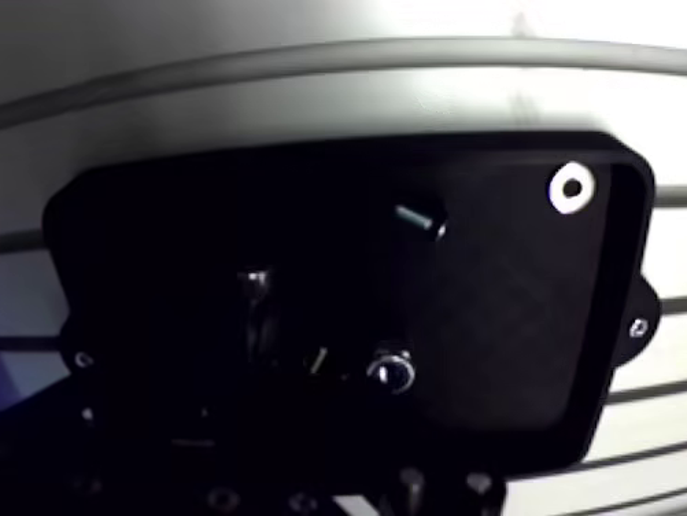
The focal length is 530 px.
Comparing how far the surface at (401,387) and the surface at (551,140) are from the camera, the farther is the surface at (401,387).
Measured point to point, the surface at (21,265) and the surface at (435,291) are 16 centimeters apart.
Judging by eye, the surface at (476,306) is 18 centimeters from the camera.
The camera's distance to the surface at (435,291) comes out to 18 centimeters.
